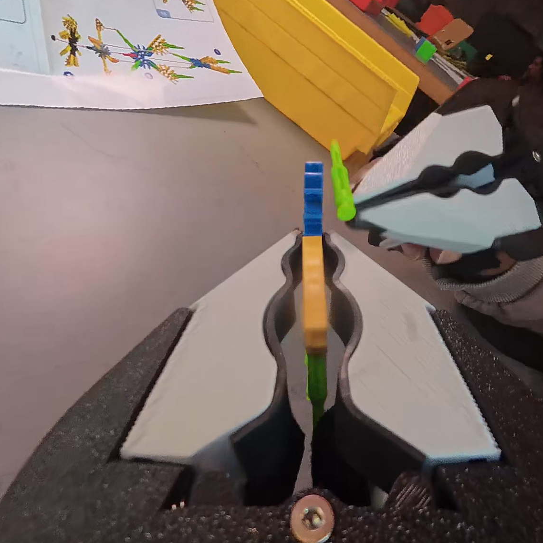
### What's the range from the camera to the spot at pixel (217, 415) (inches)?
2.8 in

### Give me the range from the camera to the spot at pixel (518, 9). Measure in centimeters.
447.2 cm

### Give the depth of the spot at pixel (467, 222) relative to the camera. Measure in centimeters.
14.4 cm

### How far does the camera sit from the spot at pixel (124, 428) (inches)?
2.8 in

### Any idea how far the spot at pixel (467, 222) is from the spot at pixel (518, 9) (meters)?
6.207 m

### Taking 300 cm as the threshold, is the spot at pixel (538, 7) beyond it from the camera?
Yep

